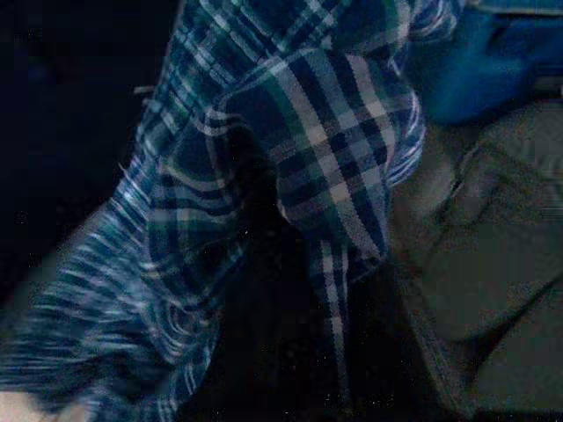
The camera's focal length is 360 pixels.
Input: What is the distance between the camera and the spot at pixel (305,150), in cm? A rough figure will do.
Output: The camera is 6 centimetres from the spot at pixel (305,150).
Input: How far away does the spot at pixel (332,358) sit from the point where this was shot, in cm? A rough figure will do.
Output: Close to 6 centimetres.
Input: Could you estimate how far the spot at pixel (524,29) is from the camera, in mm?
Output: Approximately 422 millimetres.
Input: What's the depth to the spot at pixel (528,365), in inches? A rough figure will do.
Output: I'd estimate 17 inches.
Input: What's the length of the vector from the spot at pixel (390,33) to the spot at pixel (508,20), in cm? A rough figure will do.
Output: That's roughly 47 centimetres.
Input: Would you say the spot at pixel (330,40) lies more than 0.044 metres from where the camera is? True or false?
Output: True
